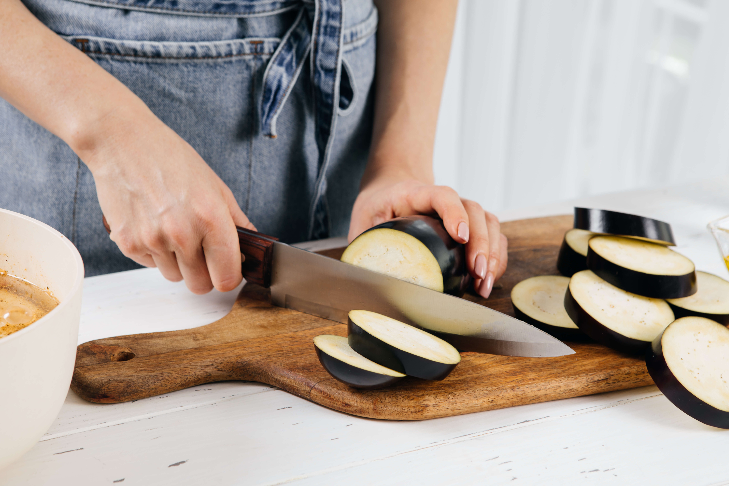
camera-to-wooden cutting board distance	494 mm
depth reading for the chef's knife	538 mm
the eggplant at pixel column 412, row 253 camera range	547 mm
